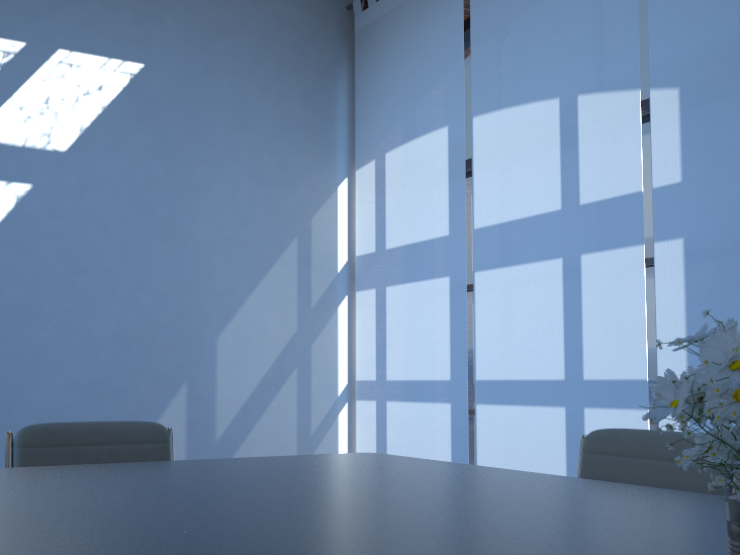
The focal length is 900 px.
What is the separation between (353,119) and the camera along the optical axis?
6541 millimetres

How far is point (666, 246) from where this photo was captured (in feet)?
13.5

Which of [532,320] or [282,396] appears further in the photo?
[282,396]

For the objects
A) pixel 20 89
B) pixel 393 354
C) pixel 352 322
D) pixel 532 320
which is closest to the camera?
pixel 532 320

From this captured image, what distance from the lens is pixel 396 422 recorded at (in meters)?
5.77

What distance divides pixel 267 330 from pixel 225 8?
2.18 m

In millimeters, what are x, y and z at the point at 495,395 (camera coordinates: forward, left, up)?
(4987, -694, -656)

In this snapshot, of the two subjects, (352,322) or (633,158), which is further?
(352,322)

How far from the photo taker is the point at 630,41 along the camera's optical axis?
437 centimetres

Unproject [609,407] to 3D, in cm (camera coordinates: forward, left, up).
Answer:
(431, -113, -62)

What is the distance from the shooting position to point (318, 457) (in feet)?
9.45

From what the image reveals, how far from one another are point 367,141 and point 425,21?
909mm

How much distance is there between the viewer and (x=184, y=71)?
585 cm

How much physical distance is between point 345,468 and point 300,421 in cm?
359

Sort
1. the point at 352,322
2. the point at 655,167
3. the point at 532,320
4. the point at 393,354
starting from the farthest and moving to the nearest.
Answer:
the point at 352,322 > the point at 393,354 > the point at 532,320 > the point at 655,167

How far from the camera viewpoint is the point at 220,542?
133 cm

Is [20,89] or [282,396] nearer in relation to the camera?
[20,89]

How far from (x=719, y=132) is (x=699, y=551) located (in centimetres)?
297

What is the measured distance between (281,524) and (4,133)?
4.36m

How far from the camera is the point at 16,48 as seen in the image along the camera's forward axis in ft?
17.3

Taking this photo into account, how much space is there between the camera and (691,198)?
4.01 m

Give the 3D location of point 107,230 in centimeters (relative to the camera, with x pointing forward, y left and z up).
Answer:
(546, 162, 29)

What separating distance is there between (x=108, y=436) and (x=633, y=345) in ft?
8.12
